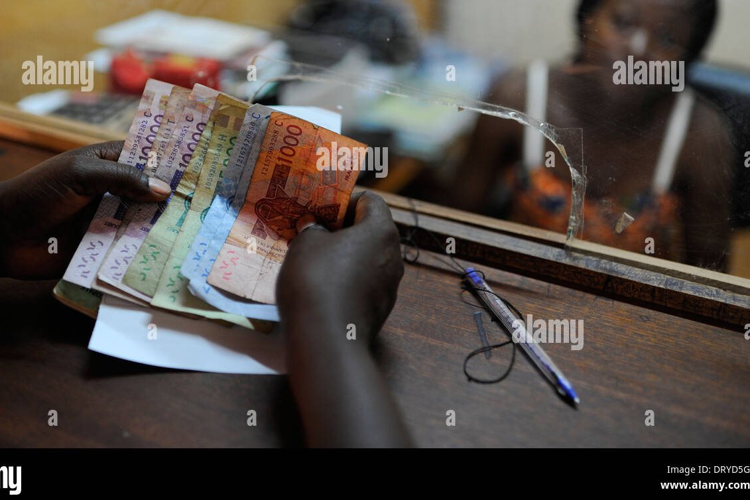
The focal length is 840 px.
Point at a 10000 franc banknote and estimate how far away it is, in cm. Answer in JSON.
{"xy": [167, 174], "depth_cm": 52.6}
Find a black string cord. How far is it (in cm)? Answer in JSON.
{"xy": [463, 289], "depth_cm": 55.3}
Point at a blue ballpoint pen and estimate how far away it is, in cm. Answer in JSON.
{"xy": [523, 337], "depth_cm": 50.6}
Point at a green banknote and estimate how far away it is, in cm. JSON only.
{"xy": [197, 211], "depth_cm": 52.4}
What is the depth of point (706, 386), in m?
0.481
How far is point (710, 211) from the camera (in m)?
0.567
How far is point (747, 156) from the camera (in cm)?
56.4
